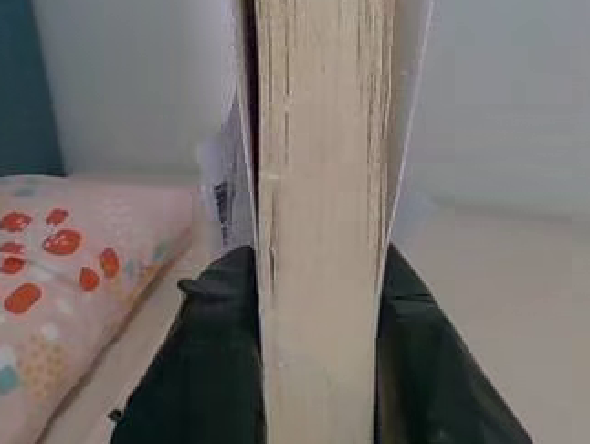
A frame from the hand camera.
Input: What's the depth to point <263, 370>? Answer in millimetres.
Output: Approximately 79 mm.
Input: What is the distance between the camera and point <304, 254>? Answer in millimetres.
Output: 85 mm, roughly.
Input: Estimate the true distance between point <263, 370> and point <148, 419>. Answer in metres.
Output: 0.015 m or so.
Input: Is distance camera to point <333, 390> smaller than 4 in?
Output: yes
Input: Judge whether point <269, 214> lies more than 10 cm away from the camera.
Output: no
